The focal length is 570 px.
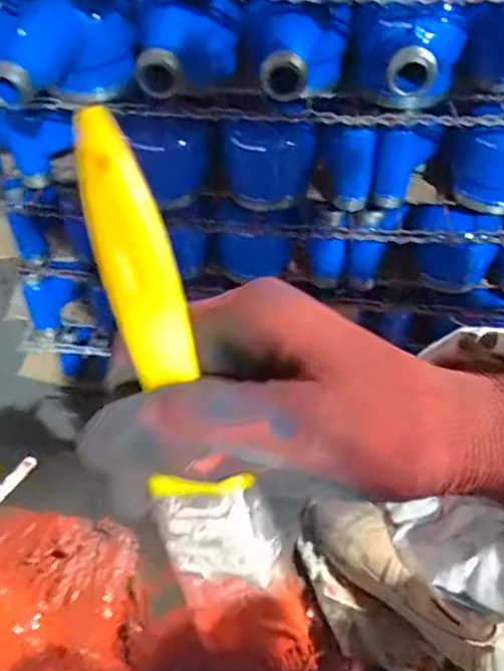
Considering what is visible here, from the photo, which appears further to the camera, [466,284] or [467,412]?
[466,284]

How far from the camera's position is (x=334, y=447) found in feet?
0.523

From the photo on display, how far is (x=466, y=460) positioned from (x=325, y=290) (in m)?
0.429

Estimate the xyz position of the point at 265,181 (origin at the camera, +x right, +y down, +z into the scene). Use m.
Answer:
(0.012, -0.143, 0.510)

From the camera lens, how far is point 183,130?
0.476m

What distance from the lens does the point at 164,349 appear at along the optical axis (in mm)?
167

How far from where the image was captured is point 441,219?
53.2 centimetres

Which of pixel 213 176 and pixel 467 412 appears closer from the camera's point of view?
pixel 467 412

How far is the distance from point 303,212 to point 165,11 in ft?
0.713

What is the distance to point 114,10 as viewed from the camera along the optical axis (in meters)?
0.399

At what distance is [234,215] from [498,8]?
0.278 m

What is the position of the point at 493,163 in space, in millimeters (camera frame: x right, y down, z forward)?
(212, -152, 485)

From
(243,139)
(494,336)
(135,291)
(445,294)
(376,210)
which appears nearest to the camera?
(135,291)

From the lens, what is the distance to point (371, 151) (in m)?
0.480

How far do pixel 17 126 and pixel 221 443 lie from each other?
45.8cm

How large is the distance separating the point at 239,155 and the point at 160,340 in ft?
1.195

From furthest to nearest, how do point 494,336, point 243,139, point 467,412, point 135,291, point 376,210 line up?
1. point 376,210
2. point 243,139
3. point 494,336
4. point 467,412
5. point 135,291

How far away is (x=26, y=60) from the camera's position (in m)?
0.446

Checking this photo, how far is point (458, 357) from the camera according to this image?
0.233 m

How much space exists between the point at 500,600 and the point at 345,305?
387mm

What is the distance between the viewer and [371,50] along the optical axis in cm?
41.4

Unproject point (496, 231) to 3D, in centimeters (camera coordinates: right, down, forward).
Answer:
(22.1, -9.5, 50.5)

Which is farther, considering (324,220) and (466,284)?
(466,284)
